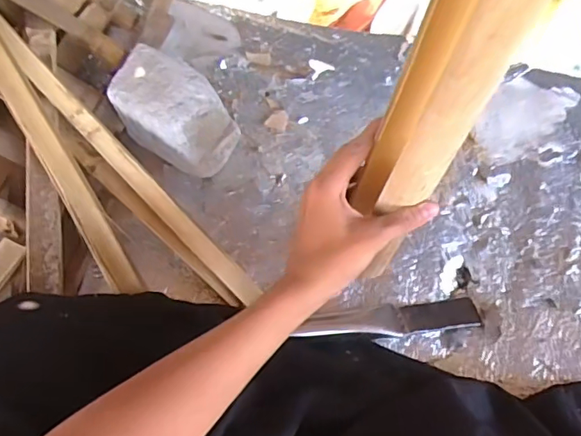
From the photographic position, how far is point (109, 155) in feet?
1.842

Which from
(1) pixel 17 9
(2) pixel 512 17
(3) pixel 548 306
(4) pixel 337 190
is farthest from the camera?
(1) pixel 17 9

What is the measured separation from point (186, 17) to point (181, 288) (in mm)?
448

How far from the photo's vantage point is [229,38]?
77.4 centimetres

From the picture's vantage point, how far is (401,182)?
444 mm

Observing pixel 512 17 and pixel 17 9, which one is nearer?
pixel 512 17

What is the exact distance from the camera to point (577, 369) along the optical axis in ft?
1.834

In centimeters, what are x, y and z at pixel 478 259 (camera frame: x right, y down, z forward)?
(22.0, 4.9, 62.4)

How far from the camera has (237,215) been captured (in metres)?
0.625

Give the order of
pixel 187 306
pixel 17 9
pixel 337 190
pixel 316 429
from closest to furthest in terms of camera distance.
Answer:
pixel 316 429, pixel 337 190, pixel 187 306, pixel 17 9

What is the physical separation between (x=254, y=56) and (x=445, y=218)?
35.7 cm

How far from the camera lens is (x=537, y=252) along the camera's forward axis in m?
0.626

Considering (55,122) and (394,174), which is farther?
(55,122)

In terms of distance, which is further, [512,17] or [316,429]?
[316,429]

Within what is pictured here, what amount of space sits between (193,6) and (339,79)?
0.266 metres

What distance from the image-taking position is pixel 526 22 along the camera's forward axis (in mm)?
320

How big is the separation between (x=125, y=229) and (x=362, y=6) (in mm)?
991

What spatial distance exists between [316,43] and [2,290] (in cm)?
53.7

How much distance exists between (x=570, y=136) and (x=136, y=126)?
21.66 inches

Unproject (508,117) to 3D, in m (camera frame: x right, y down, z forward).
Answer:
(0.290, -0.134, 0.710)

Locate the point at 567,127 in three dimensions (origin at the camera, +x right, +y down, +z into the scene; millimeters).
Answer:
(360, -118, 698)

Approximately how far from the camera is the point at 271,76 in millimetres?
727

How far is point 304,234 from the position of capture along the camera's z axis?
455 mm
